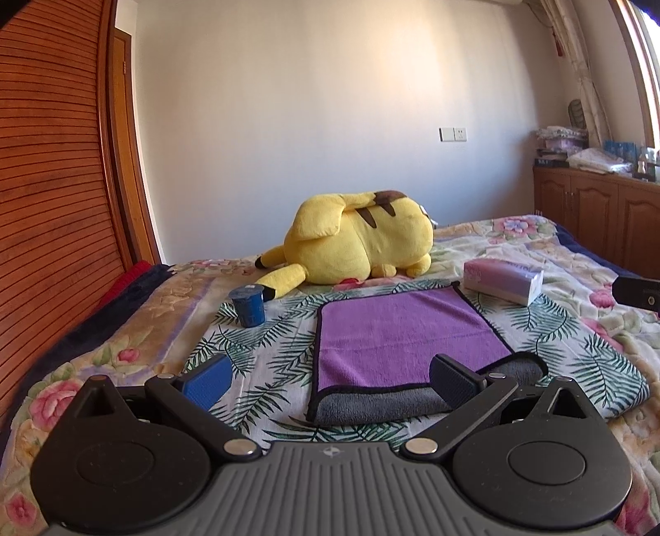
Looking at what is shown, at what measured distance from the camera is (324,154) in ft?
5.097

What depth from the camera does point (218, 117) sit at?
1.453 m

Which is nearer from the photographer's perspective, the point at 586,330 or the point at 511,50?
the point at 586,330

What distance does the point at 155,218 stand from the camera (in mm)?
1652

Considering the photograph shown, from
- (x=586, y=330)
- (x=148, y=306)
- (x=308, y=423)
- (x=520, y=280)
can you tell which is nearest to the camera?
(x=308, y=423)

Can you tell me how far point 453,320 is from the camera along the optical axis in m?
0.463

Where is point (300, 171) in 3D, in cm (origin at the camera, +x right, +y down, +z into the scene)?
(-17.9, -61.9, 158.8)

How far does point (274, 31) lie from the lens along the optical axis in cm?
126.8

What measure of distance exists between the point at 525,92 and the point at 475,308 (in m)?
1.800

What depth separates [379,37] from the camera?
129.3 centimetres

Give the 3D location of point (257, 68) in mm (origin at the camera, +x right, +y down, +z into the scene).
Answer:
(-420, -1206, 1354)

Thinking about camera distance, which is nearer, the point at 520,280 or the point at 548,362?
the point at 548,362

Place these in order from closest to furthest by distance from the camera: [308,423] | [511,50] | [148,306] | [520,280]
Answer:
[308,423] → [520,280] → [148,306] → [511,50]

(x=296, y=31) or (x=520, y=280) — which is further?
(x=296, y=31)

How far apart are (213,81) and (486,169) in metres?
1.668

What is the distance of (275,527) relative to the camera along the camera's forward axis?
3.8 centimetres

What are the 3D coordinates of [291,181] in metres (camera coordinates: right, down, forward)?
(-0.229, -0.571, 1.605)

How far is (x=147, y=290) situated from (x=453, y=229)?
96.2 cm

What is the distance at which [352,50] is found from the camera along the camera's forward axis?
4.365 feet

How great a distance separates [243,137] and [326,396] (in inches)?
62.64

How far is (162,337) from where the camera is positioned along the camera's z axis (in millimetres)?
533

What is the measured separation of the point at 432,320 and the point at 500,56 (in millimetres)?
1899

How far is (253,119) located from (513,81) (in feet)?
5.262
